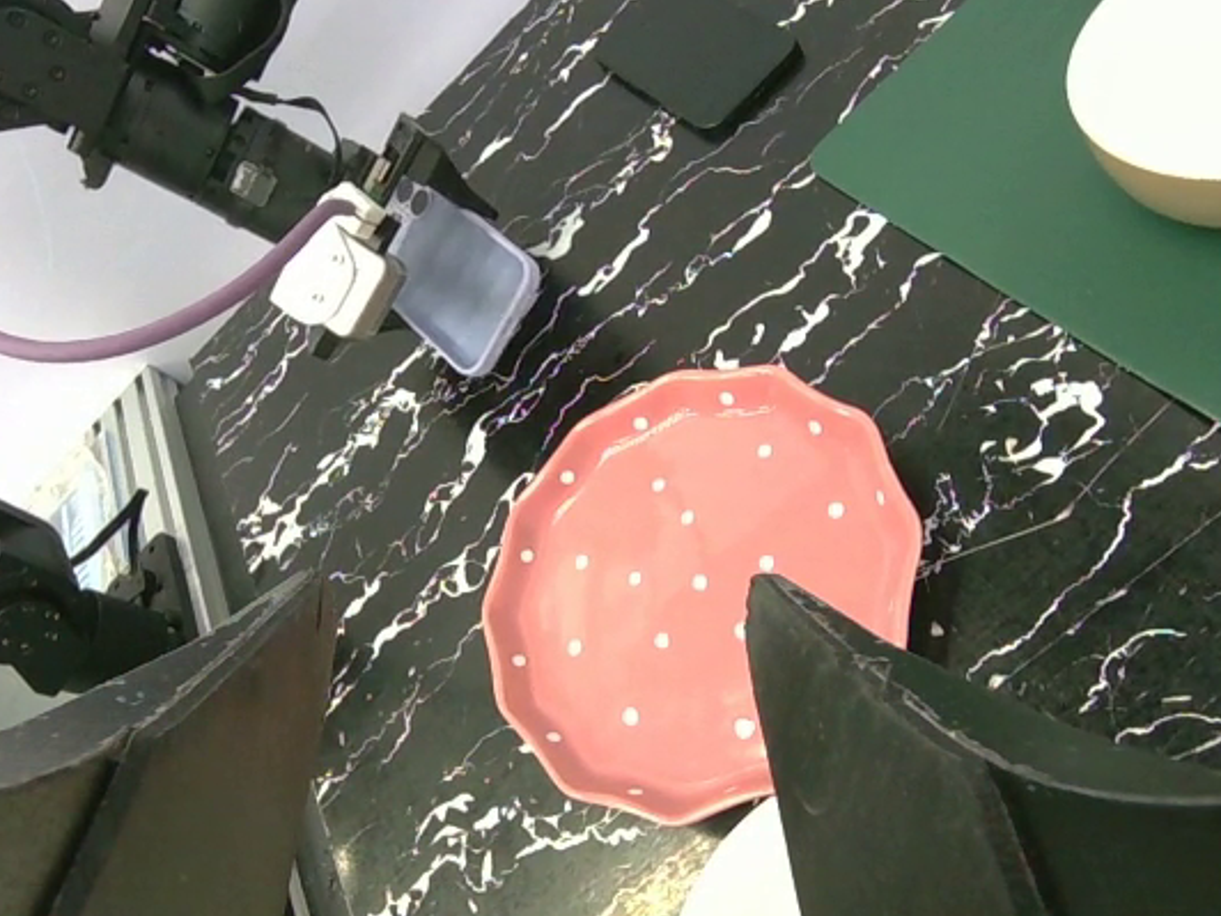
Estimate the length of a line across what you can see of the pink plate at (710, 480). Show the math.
Physical size ~ 19.1 cm
Opposite edges: (539, 756), (854, 409)
Apparent size = sqrt((854 - 539)**2 + (756 - 409)**2) = 469 px
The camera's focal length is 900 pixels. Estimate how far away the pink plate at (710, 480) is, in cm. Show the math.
Distance = focal length * physical size / apparent size = 900 * 19.1 / 469 = 36.7 cm
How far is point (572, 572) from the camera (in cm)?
42.1
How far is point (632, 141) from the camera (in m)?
0.542
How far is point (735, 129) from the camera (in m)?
0.496
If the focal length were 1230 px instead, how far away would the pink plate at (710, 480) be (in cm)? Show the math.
Distance = focal length * physical size / apparent size = 1230 * 19.1 / 469 = 50.1 cm
